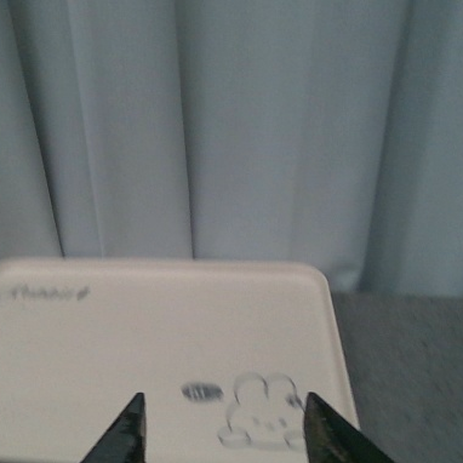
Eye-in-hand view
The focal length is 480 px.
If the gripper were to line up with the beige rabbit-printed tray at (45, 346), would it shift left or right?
left
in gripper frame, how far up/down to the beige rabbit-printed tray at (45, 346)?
19.3 centimetres down
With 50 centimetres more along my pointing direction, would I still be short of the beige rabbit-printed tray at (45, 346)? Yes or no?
no
